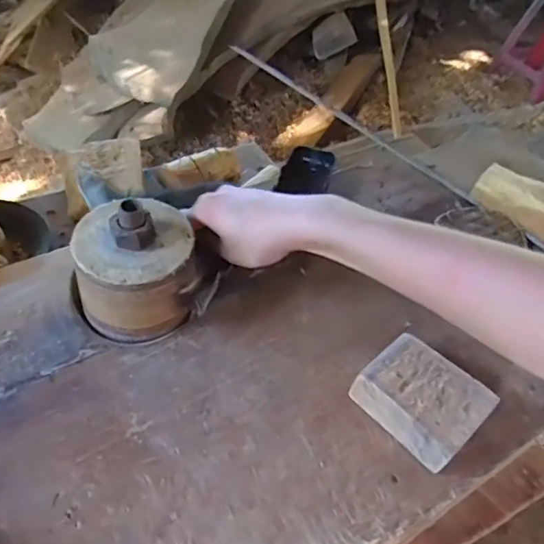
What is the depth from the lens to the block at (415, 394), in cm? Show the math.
Edge pixels: (374, 357), (468, 440)
Physical size across the line of sight ~ 9.6 cm
Size in pixels = sqrt((468 - 374)**2 + (440 - 357)**2) = 125 px
Focal length ~ 520 px
Distance = focal length * physical size / size in pixels = 520 * 9.6 / 125 = 39.9 cm
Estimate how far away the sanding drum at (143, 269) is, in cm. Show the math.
Edge pixels: (135, 198), (135, 341)
Physical size across the line of sight ~ 12.3 cm
Size in pixels = 341 - 198 = 143 px
Distance = focal length * physical size / size in pixels = 520 * 12.3 / 143 = 44.7 cm
